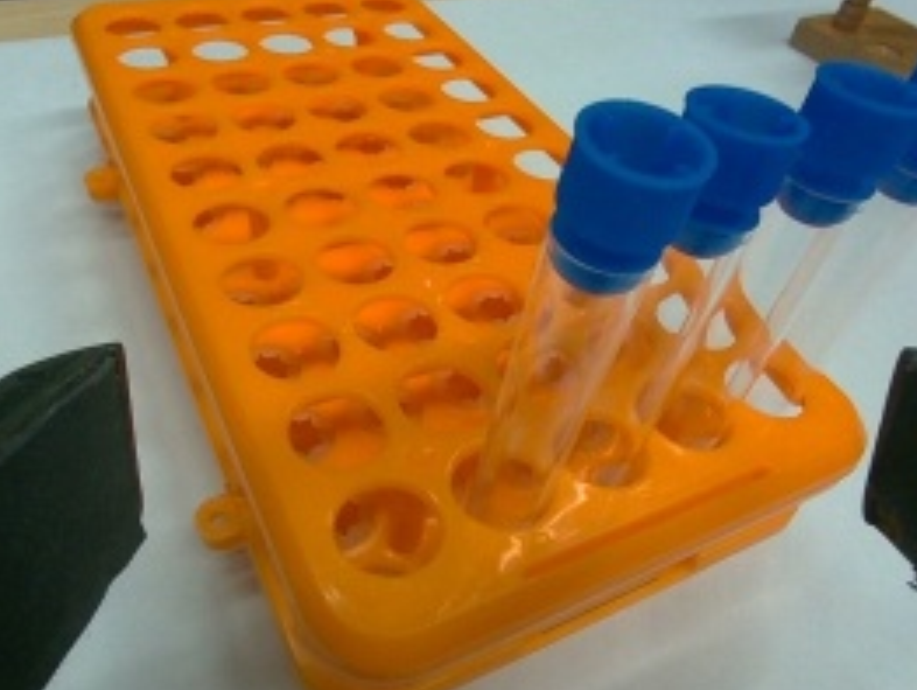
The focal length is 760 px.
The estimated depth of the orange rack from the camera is 8.0 inches.
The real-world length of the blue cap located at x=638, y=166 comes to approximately 0.9 inches.
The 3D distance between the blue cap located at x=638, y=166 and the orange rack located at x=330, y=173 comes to 5.1 inches.
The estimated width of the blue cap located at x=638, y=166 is 0.6 inches.
